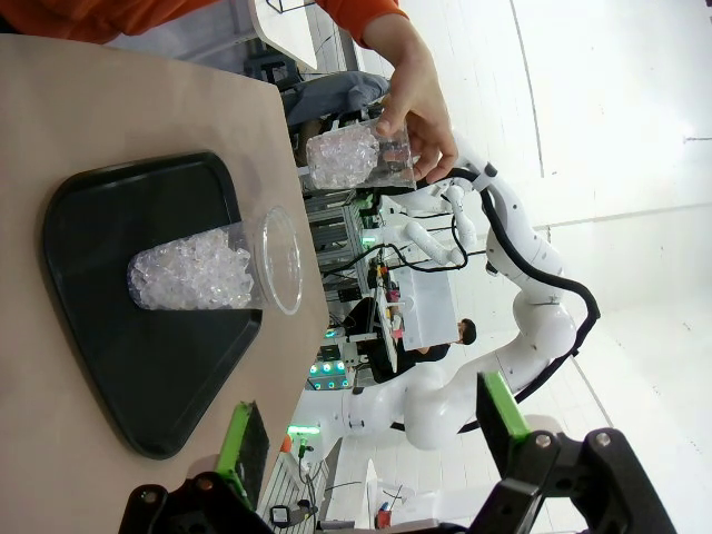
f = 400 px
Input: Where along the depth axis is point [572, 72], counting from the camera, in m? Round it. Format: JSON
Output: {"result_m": 3.1}
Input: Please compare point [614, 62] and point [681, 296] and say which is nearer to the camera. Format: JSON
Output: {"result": "point [614, 62]"}
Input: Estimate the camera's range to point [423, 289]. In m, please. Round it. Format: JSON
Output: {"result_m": 2.6}
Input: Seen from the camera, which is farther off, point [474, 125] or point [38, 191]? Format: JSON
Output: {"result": "point [474, 125]"}
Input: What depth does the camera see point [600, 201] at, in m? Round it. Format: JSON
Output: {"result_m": 3.4}
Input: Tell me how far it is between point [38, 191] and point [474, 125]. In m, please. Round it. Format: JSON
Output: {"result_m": 3.8}
